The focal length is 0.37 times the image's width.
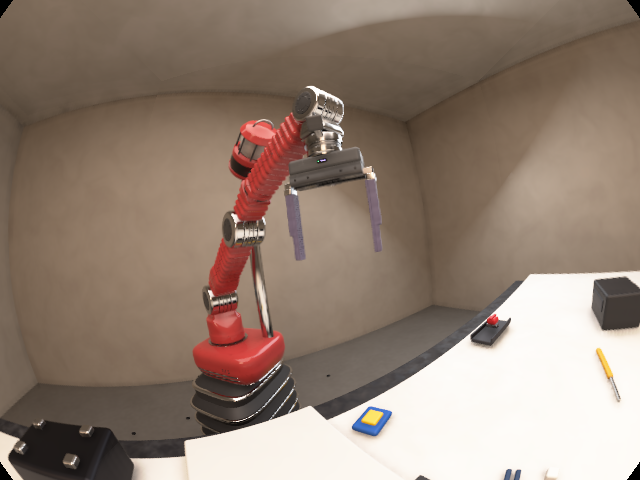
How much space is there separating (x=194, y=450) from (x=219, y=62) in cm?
261.1

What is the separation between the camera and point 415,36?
4.884 feet

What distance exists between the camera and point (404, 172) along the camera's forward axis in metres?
3.221

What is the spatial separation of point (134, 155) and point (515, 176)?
4.083m

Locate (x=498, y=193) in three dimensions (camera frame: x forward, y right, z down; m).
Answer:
(2.226, 2.155, -0.561)

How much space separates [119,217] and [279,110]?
205.6 cm

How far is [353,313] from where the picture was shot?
265.6 centimetres

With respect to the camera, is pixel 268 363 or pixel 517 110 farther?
pixel 517 110

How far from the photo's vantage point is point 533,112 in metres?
1.562

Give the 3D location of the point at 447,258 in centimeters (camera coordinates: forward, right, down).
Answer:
(304.3, 184.1, 26.7)

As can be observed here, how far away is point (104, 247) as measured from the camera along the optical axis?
1.527 meters

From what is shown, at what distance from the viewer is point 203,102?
201.3 cm

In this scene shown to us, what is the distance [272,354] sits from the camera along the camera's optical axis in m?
0.828

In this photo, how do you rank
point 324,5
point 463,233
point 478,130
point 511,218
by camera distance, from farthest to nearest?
point 463,233
point 478,130
point 511,218
point 324,5

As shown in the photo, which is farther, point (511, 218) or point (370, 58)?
point (511, 218)

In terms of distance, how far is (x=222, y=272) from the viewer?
72.0 cm

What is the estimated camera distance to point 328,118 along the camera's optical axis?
39.6 centimetres

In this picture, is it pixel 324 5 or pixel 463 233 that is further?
pixel 463 233

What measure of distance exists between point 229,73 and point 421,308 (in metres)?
3.899

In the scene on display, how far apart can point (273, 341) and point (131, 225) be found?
1827 mm

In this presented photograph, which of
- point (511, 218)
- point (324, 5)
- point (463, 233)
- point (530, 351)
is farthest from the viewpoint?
point (463, 233)

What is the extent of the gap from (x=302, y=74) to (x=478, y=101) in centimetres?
222.9

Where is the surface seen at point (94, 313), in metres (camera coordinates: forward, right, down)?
(1.411, -2.136, 0.696)
